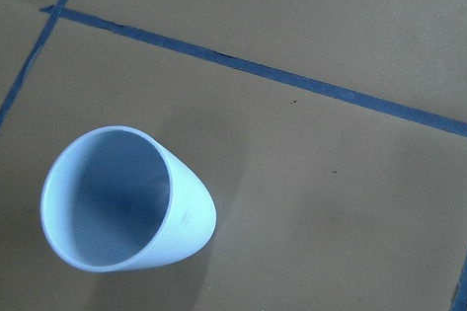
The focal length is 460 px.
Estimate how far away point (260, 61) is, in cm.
36.8
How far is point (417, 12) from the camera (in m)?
0.357
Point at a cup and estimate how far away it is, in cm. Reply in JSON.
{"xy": [124, 206], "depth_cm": 32.0}
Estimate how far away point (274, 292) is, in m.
0.321
